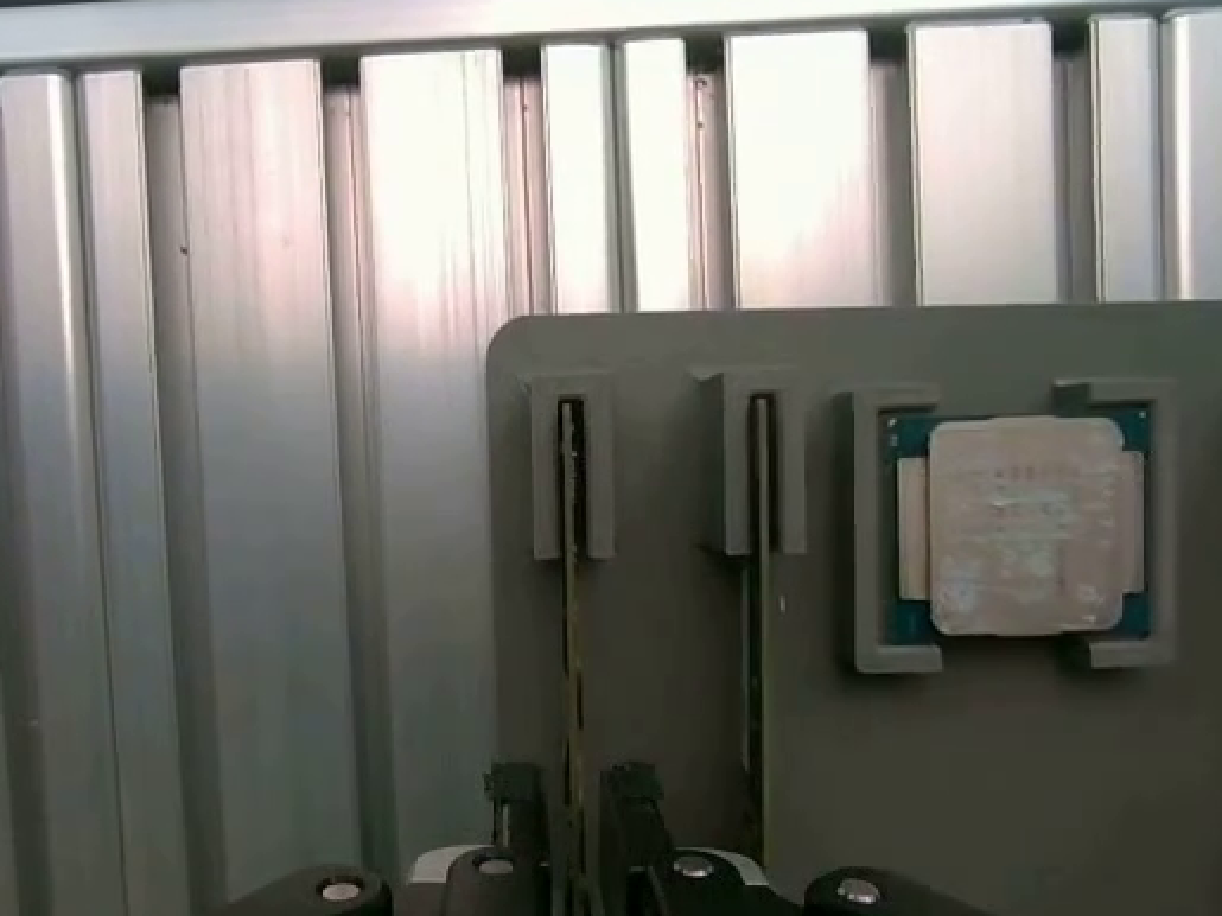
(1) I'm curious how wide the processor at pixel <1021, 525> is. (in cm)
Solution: It's about 4.8 cm across.
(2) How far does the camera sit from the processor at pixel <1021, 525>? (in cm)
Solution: 18.3 cm or so.
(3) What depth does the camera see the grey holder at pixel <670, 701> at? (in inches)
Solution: 7.8 in, roughly.
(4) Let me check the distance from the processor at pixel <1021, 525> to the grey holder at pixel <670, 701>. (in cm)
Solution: It's about 7.8 cm.
